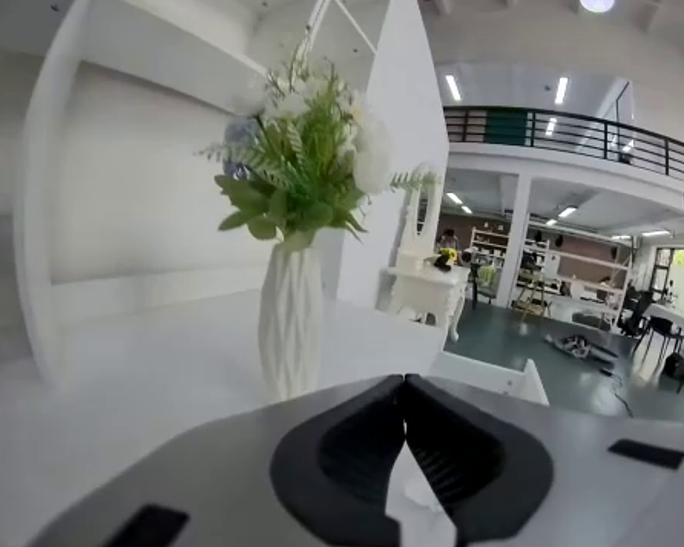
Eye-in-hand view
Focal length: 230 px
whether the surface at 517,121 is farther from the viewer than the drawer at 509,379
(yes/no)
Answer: yes
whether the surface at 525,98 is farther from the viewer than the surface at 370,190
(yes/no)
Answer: yes
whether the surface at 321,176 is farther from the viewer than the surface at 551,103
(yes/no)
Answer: no
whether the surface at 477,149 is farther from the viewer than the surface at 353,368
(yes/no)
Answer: yes
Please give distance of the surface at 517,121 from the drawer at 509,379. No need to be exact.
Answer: The direct distance between the surface at 517,121 and the drawer at 509,379 works out to 4.7 m.
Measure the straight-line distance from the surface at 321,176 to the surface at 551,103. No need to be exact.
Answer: distance from the surface at 321,176 to the surface at 551,103 is roughly 6.6 m
